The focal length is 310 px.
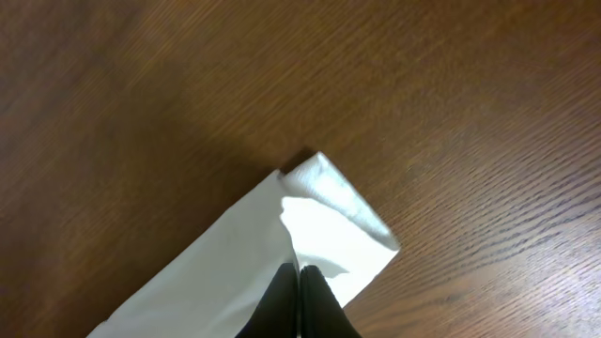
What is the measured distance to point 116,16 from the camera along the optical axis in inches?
9.66

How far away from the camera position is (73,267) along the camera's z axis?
26.6cm

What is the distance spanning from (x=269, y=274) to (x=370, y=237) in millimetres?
81

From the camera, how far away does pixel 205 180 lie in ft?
0.788

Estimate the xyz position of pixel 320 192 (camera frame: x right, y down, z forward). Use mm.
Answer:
(17, 18, 223)

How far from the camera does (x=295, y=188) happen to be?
226 millimetres

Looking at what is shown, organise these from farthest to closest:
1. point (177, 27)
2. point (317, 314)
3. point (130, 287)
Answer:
point (130, 287)
point (177, 27)
point (317, 314)

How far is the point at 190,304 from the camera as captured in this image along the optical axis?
0.810 feet

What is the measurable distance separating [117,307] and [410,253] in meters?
0.248

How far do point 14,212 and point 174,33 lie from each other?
0.220 meters

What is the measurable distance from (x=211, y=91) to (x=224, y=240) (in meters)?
0.117

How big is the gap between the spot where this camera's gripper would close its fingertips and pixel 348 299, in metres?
0.149

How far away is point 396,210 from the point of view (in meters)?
0.217

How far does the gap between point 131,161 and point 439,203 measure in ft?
0.788

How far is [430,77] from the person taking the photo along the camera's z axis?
0.681 feet

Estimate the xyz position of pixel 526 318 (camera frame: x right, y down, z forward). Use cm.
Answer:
(15.6, 10.3, 20.6)

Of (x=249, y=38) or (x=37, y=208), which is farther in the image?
(x=37, y=208)

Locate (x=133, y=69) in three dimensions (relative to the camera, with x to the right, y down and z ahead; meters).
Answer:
(-0.133, -0.079, 0.245)

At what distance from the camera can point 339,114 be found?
0.720 feet

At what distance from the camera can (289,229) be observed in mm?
227

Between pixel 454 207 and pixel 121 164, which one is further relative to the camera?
pixel 121 164

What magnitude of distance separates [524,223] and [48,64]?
15.41 inches

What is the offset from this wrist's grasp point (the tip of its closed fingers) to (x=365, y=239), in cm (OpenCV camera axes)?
(4.9, 1.7, 12.5)

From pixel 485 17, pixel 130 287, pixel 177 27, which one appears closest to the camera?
pixel 485 17

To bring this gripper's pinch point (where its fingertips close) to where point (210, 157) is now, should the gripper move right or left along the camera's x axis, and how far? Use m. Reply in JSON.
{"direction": "left", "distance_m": 0.068}

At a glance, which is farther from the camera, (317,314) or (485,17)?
(485,17)

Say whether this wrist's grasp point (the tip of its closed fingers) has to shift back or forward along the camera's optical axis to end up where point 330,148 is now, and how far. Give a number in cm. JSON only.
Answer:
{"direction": "forward", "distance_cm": 12.7}
